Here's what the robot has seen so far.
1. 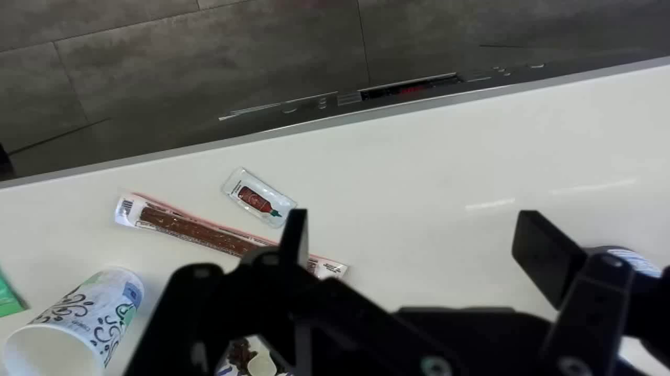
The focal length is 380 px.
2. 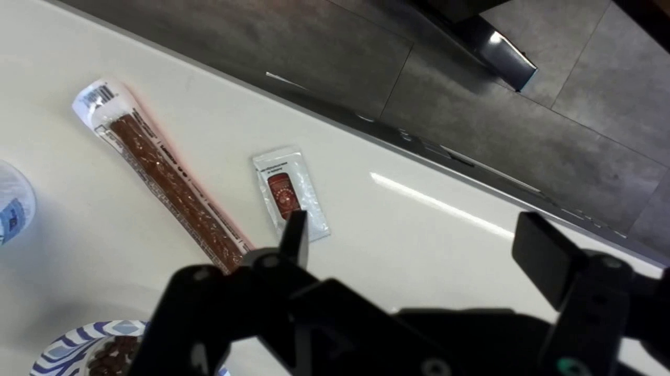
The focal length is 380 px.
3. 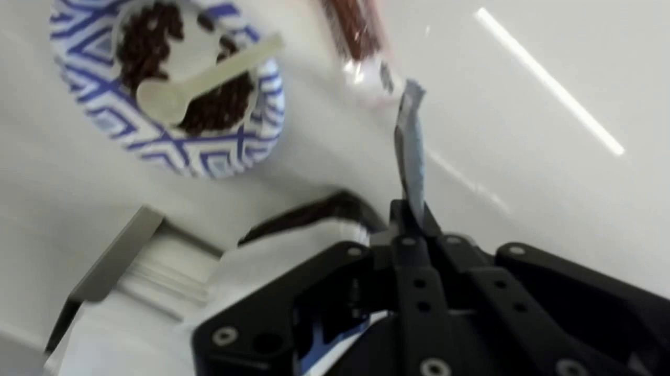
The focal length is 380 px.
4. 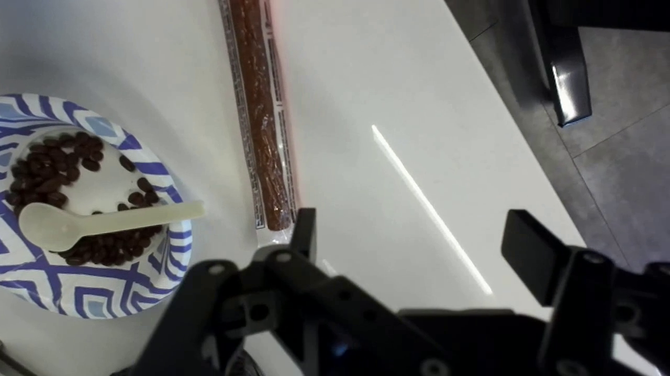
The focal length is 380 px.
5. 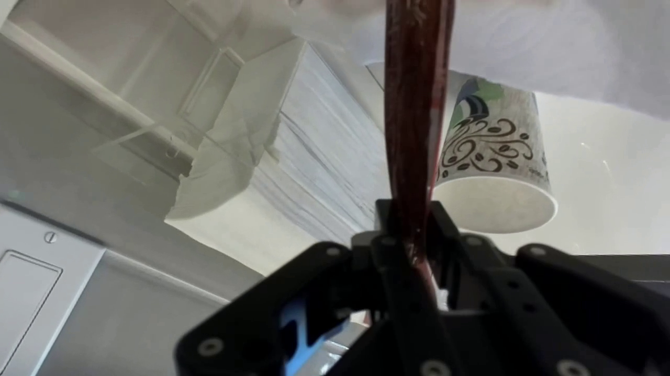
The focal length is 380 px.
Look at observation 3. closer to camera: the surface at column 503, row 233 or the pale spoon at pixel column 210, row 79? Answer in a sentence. For the surface at column 503, row 233 versus the pale spoon at pixel column 210, row 79, closer to the camera is the pale spoon at pixel column 210, row 79.
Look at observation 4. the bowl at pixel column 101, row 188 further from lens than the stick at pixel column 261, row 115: yes
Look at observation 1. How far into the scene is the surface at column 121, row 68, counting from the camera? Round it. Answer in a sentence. The image puts the surface at column 121, row 68 at a depth of 118 cm.
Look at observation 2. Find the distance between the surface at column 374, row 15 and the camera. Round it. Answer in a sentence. The distance from the camera to the surface at column 374, row 15 is 103 cm.
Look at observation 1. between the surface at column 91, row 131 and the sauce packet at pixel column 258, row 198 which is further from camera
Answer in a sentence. Given the surface at column 91, row 131 and the sauce packet at pixel column 258, row 198, the farther one from the lens is the surface at column 91, row 131.
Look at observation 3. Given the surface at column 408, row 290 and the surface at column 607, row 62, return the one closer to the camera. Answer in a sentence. Of the surface at column 408, row 290 and the surface at column 607, row 62, the one in front from the camera's view is the surface at column 408, row 290.
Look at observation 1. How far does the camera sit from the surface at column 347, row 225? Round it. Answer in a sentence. Along the camera's viewing axis, the surface at column 347, row 225 is 43 cm out.
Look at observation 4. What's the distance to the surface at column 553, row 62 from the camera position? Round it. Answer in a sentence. The surface at column 553, row 62 sits 88 cm from the camera.
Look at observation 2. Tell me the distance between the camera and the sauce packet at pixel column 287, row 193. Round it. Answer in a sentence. Along the camera's viewing axis, the sauce packet at pixel column 287, row 193 is 27 cm out.
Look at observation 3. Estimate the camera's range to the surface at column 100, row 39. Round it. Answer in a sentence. The scene depth at the surface at column 100, row 39 is 25 cm.
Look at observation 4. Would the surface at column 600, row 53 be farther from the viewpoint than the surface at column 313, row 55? yes
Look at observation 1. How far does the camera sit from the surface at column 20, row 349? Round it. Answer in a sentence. The depth of the surface at column 20, row 349 is 36 cm.
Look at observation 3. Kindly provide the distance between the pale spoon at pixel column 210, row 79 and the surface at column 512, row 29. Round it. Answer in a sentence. Between the pale spoon at pixel column 210, row 79 and the surface at column 512, row 29, the distance is 18 cm.
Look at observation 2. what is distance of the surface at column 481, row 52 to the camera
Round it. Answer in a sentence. In camera coordinates, the surface at column 481, row 52 has a depth of 95 cm.
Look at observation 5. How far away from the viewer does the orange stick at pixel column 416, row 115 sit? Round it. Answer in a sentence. From where the picture was taken, the orange stick at pixel column 416, row 115 is about 14 cm away.
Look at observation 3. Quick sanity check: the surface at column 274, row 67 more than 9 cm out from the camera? yes
